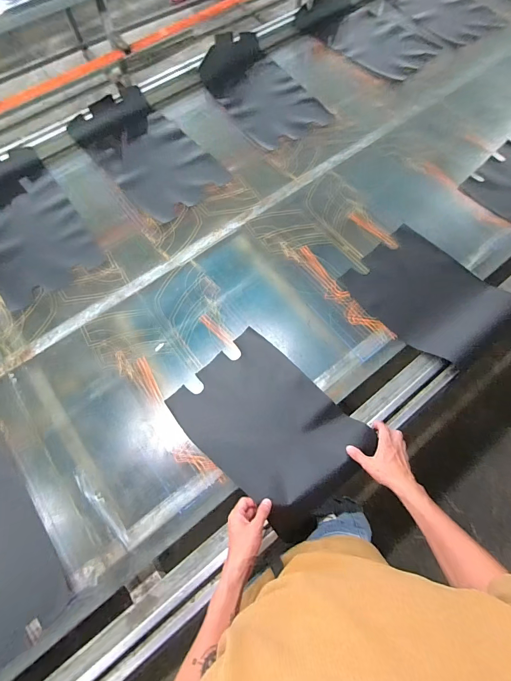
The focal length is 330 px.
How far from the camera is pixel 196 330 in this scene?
0.896 m

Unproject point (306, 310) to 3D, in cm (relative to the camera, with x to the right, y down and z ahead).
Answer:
(14.4, -8.5, 92.5)

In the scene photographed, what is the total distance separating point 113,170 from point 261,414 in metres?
0.980

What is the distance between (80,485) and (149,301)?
48.9 cm

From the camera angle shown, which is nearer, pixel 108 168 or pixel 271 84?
pixel 108 168

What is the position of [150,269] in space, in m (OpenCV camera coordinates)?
(-0.313, -0.212, 0.974)

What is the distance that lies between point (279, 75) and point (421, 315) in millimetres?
1159

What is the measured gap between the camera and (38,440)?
79.1 cm

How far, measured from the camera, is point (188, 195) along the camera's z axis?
1.072 metres

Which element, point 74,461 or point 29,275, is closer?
point 74,461

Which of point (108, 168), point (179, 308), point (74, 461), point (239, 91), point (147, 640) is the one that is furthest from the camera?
point (239, 91)

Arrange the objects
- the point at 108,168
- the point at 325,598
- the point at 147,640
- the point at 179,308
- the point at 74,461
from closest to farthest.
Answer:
the point at 325,598, the point at 147,640, the point at 74,461, the point at 179,308, the point at 108,168

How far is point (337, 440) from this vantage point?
0.752 meters

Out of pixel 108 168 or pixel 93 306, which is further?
pixel 108 168

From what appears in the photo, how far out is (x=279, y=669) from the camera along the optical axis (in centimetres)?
24.5

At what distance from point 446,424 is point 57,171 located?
1985 mm

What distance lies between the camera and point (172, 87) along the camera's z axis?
1281 mm

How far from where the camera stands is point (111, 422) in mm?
811

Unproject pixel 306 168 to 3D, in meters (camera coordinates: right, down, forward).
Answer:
(0.177, -0.596, 1.132)

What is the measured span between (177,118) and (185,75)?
0.213m

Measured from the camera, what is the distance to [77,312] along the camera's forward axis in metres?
0.926

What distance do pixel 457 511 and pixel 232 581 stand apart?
4.352ft

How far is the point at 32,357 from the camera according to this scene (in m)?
0.877
